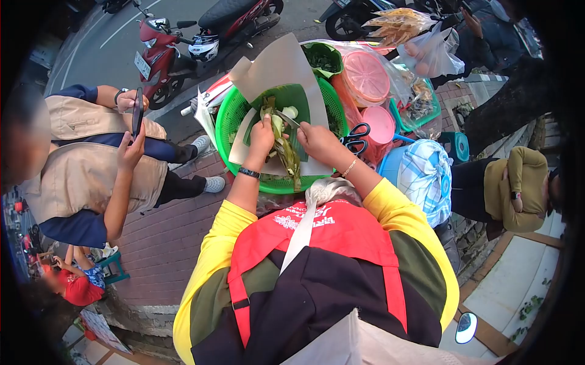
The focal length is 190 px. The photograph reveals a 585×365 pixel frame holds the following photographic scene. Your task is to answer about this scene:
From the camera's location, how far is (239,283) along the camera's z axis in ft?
0.66

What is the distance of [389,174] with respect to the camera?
51.0cm

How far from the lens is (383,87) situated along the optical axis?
0.47 metres

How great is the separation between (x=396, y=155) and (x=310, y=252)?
453 mm

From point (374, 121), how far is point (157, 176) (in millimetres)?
773

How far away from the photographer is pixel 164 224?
4.589 feet

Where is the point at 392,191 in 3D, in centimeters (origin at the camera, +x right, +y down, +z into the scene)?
(22.7, 2.2, 36.4)

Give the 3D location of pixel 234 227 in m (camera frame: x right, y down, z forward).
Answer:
(-0.116, 0.099, 0.376)

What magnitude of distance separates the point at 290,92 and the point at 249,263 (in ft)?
1.37

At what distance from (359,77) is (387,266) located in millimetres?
501

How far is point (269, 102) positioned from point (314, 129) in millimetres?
160

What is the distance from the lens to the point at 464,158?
974 millimetres

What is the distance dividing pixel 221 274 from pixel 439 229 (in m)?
0.81

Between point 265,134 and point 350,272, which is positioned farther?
point 265,134

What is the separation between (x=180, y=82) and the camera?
1412 mm

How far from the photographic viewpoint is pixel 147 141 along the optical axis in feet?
1.77

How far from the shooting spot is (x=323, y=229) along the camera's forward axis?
10.45 inches

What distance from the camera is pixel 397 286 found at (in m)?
0.15

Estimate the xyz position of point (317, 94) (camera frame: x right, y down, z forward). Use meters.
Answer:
(0.073, -0.219, 0.435)
